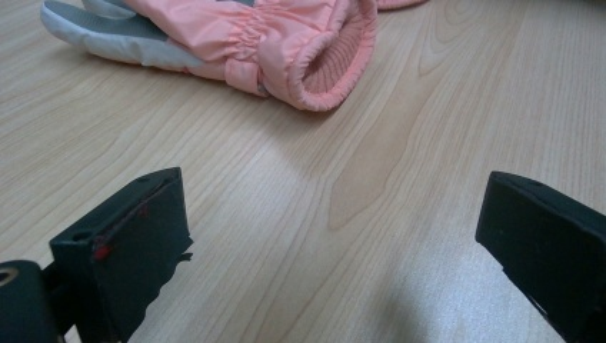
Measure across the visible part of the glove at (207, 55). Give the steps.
Actual size ~ 18.1 cm
Edges: (97, 55), (370, 55)
Apparent size = 370 - 97 = 273 px
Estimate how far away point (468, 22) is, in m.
0.244
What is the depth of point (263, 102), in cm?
19.0
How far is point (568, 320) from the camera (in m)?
0.066
